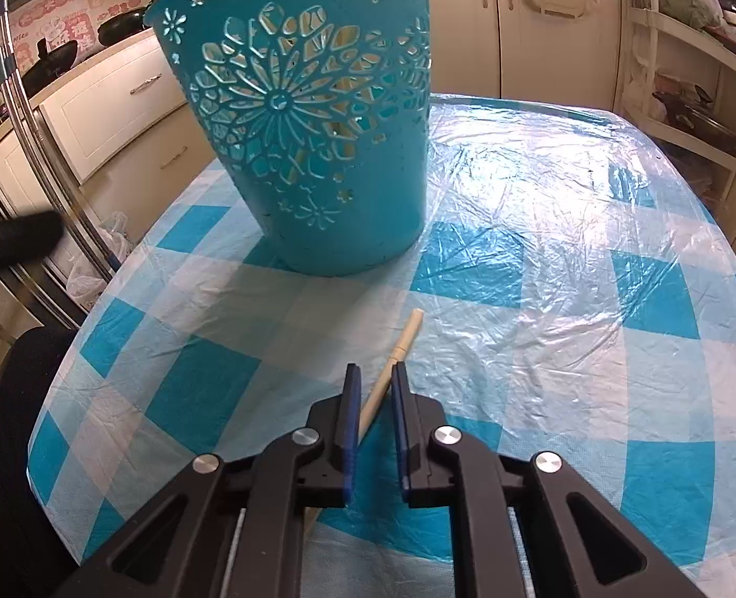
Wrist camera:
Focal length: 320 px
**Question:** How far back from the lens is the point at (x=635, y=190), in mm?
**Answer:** Roughly 174 mm.

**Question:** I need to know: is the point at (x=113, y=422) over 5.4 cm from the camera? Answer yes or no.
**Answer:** yes

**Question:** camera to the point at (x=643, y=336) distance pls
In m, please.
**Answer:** It's 0.111 m away.

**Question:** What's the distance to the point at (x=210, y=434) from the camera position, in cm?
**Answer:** About 12.4 cm from the camera.

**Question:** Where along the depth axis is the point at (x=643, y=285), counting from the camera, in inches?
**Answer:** It's roughly 5.0 in from the lens.

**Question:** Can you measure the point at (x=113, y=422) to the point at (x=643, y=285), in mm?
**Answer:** About 307 mm apart.

